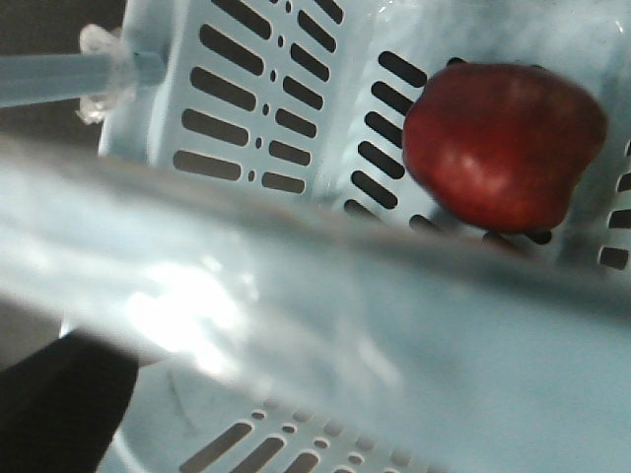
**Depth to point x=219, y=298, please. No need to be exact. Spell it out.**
Six centimetres.

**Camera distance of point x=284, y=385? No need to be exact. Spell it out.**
Six centimetres.

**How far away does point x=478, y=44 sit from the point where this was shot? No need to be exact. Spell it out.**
Twenty-seven centimetres.

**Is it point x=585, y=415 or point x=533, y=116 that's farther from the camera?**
Point x=533, y=116.

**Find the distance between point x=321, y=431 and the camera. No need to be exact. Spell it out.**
Twenty-three centimetres.

